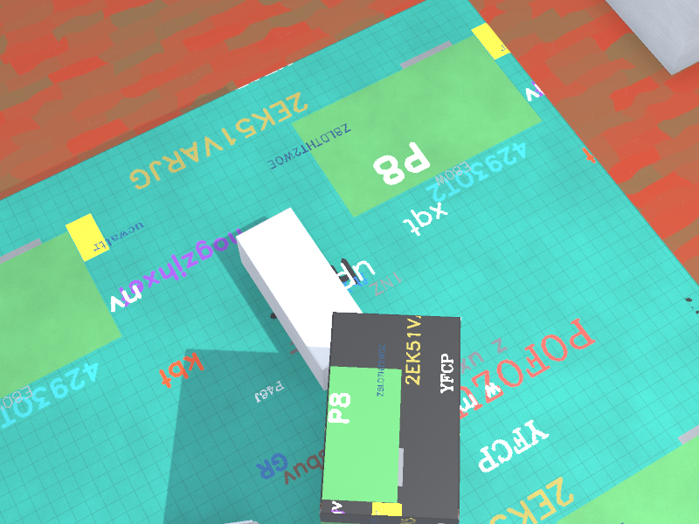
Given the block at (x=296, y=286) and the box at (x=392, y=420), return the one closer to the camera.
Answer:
It's the box.
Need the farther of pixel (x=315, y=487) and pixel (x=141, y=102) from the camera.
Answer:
Pixel (x=141, y=102).
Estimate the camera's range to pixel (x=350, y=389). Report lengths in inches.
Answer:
19.2 inches from the camera.
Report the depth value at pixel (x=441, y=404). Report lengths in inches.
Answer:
Somewhere near 19.0 inches.
